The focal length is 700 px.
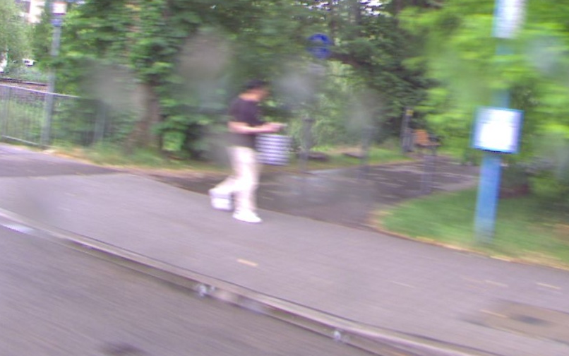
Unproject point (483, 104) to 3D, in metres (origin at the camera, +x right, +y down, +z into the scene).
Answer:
(2.35, -0.83, 7.95)

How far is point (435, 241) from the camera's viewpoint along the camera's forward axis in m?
8.05

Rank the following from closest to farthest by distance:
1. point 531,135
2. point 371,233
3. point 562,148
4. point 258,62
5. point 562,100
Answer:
point 562,100, point 562,148, point 371,233, point 531,135, point 258,62

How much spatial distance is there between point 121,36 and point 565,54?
816cm

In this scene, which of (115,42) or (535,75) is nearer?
(535,75)

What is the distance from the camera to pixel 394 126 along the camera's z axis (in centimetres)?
2992

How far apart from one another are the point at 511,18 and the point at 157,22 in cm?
734

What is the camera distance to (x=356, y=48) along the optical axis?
82.7ft

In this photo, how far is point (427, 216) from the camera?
8979mm

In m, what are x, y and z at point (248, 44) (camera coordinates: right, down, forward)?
(-0.70, -2.58, 14.05)

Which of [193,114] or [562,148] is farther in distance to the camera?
[193,114]

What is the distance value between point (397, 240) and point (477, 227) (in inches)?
43.3

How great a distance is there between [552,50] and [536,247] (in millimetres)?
2152

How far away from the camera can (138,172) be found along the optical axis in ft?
39.4

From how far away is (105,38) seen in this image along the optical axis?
12.9 metres

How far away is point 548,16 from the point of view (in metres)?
7.88

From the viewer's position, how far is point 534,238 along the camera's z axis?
26.0 ft

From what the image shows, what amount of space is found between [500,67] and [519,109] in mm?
1698

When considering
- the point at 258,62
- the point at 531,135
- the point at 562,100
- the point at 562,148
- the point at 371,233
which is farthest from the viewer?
the point at 258,62

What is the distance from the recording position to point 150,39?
1255cm

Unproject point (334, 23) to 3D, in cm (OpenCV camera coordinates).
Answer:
(195, -577, 2669)

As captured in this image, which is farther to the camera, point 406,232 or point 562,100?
point 406,232

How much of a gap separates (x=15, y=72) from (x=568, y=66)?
63969 millimetres
